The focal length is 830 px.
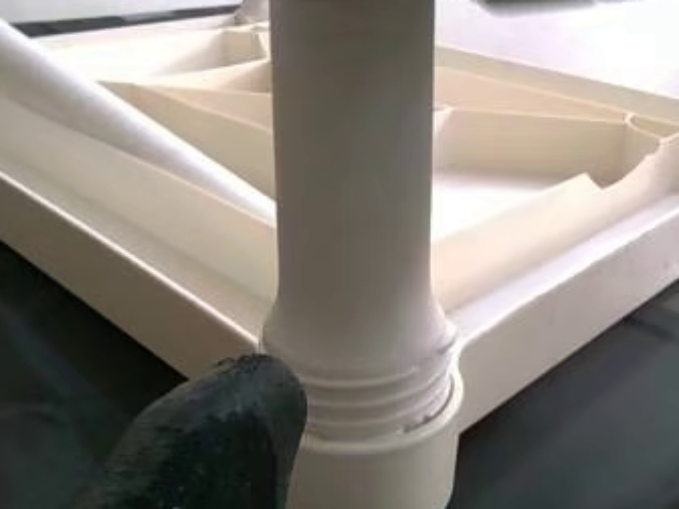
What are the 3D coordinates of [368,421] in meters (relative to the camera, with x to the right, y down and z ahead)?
(0.008, 0.043, 0.212)

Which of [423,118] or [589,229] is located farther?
[589,229]

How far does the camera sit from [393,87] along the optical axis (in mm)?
183

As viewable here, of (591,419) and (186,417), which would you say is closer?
(186,417)

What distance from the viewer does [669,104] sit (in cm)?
48.0

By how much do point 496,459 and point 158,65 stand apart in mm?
422

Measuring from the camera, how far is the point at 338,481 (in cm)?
21.7

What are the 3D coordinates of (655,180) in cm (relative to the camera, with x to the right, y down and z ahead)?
(17.3, -4.0, 43.5)

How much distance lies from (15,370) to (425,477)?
0.531ft

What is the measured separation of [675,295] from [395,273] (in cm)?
20.4

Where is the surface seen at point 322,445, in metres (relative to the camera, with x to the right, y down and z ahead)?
(-0.004, 0.049, 0.214)

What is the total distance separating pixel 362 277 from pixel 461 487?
0.286 feet

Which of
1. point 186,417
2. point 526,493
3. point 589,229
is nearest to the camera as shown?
point 186,417

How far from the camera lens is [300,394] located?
103mm

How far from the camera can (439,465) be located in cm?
23.0

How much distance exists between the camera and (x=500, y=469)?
0.256 m

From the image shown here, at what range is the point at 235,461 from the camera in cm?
8.1

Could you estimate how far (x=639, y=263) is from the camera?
0.324m

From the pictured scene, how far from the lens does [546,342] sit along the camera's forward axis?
29.1cm

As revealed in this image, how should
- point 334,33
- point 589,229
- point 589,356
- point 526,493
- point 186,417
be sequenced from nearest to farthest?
1. point 186,417
2. point 334,33
3. point 526,493
4. point 589,356
5. point 589,229

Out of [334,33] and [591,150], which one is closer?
[334,33]

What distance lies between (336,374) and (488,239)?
16.0cm

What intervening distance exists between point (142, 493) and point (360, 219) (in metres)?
0.128
